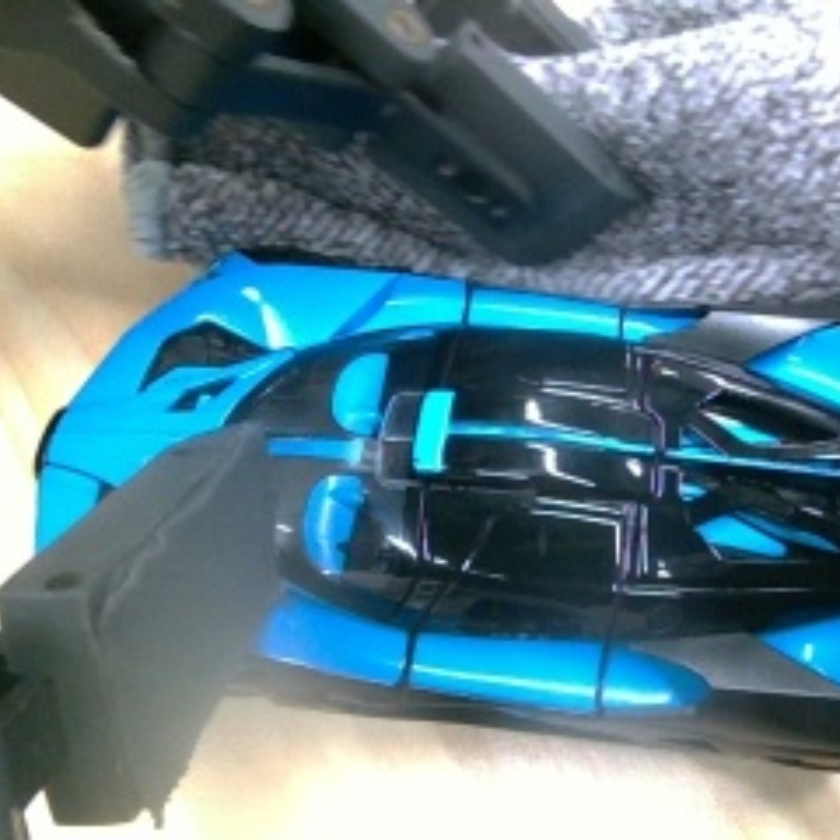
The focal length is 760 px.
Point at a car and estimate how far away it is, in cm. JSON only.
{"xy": [593, 498], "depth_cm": 9.4}
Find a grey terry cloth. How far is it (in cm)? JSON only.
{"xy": [754, 110], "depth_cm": 10.9}
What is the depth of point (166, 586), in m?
0.07
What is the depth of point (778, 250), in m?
0.12
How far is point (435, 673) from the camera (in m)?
0.09
